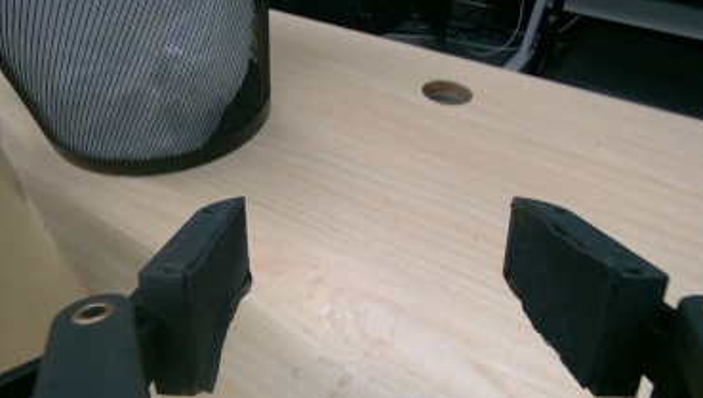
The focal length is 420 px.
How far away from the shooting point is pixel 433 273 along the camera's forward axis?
0.250m

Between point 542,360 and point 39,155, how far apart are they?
372mm

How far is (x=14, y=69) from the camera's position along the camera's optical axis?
0.257 m

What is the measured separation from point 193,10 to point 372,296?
0.202m

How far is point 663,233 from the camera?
284 millimetres

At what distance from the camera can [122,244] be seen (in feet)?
0.831

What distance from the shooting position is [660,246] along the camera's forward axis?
275 mm

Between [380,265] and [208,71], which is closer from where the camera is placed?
[380,265]

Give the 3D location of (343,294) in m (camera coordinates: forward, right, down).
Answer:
(0.237, -0.004, 0.054)

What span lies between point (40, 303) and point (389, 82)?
1.126 feet

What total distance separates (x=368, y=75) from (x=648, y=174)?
26.1 centimetres

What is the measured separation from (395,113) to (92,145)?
24.3 cm

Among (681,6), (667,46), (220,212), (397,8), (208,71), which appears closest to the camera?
(220,212)

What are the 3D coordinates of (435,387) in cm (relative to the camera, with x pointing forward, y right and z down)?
(20.1, 4.0, 9.1)

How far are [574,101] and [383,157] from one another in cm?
21.5

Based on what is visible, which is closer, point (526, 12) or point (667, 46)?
point (667, 46)

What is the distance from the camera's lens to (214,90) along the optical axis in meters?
0.290

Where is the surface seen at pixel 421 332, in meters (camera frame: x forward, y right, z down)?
(0.222, 0.037, 0.071)

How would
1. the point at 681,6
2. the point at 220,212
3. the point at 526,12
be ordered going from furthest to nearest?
the point at 526,12
the point at 681,6
the point at 220,212

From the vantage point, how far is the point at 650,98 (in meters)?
0.847

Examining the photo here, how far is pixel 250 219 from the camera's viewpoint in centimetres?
27.4

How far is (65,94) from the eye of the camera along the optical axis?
0.259 metres

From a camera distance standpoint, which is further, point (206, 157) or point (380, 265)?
point (206, 157)
